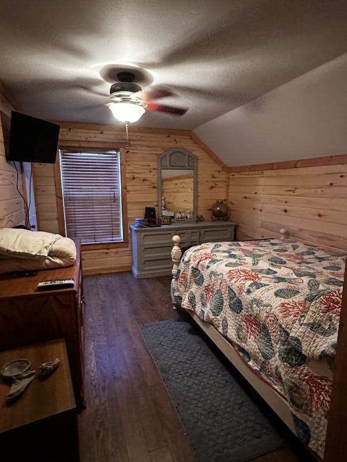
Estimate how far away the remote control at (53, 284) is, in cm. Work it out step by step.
Opposite edges: (36, 286), (74, 282)
True size across the line of sight ≈ 21.8 cm
Apparent size = √((74 - 36)² + (286 - 282)²) = 38 px
Focal length ≈ 260 px
Depth = focal length · true size / apparent size = 260 · 21.8 / 38 = 149.2 cm
